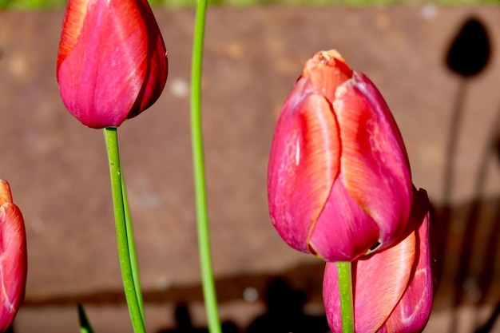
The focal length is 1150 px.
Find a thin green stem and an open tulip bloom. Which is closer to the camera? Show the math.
Thin green stem: pixel (132, 247), depth ≈ 44.2 cm
Open tulip bloom: pixel (338, 165), depth ≈ 34.7 cm
Depths: 34.7 < 44.2
Closer: open tulip bloom
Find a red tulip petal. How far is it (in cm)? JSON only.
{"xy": [373, 157], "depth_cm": 34.8}
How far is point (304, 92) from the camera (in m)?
0.346
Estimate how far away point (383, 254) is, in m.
0.373
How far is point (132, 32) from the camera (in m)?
0.368
